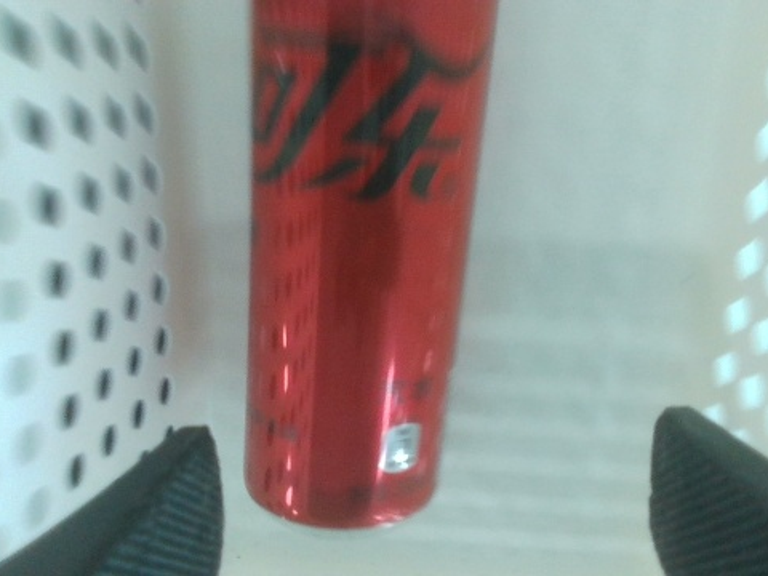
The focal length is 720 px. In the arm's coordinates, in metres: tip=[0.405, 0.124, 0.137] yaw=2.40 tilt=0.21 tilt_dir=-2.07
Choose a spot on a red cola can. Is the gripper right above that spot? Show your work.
Red cola can: pixel (364, 240)
Spot straight below the gripper: (453, 356)
Offset right in the picture ≈ -0.018 m
Offset up in the picture ≈ 0.032 m
Picture right, in the arm's axes = (cos(yaw), sin(yaw)) = (cos(2.40), sin(2.40)) = (-0.737, 0.675)
Picture up, in the arm's axes = (-sin(yaw), cos(yaw)) = (-0.675, -0.737)
Move = offset right × picture right + offset up × picture up = -0.018 × (-0.737, 0.675) + 0.032 × (-0.675, -0.737) = (-0.008, -0.036) m
Goal = tip + move = (0.405, 0.124) + (-0.008, -0.036) = (0.397, 0.088) m
Distance to move = √((-0.008)² + (-0.036)²) = 0.037 m
Lined up (within 0.02 m)? 0.037 ≥ 0.02, so no
